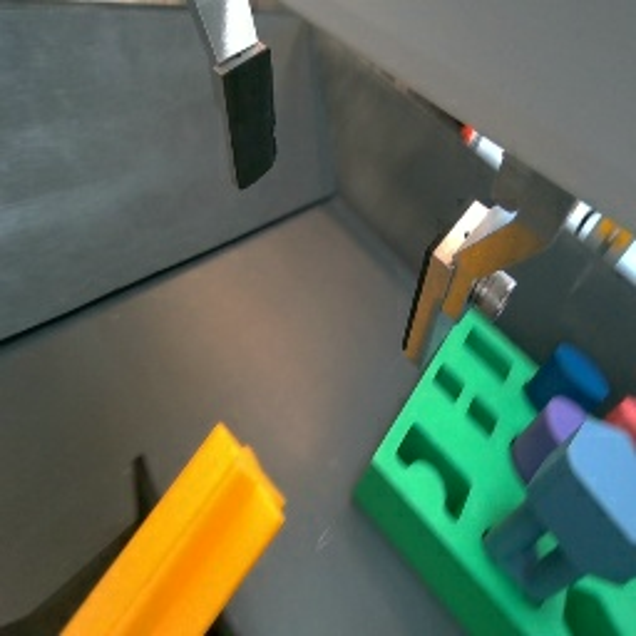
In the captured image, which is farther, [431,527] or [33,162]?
[33,162]

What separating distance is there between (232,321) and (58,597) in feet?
0.752

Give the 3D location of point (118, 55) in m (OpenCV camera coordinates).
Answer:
(-0.199, -0.203, 0.396)

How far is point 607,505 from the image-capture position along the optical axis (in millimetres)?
223

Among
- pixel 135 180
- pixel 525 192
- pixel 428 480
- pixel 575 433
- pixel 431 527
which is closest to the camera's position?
pixel 525 192

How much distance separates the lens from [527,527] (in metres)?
0.268

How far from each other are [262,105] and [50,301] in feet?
0.971

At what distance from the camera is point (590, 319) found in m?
0.445

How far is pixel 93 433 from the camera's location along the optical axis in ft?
1.022

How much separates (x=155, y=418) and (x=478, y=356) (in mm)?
356

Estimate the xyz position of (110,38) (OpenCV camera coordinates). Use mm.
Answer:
(-204, -214, 391)

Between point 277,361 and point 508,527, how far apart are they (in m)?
0.234

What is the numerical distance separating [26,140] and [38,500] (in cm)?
23.2

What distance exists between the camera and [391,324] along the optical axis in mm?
490

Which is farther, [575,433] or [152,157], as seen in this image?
[152,157]

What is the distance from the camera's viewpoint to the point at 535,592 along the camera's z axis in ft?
0.927

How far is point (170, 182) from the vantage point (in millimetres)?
427

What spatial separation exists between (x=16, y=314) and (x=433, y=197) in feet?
1.574

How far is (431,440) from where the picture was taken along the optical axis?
13.59 inches

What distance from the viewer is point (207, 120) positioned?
0.461 m

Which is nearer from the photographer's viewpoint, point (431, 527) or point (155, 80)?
point (431, 527)

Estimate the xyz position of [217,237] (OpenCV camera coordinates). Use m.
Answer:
(-0.112, -0.072, 0.465)

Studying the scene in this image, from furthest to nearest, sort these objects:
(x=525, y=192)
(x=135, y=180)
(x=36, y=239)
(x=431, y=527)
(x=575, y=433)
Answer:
1. (x=135, y=180)
2. (x=36, y=239)
3. (x=431, y=527)
4. (x=575, y=433)
5. (x=525, y=192)
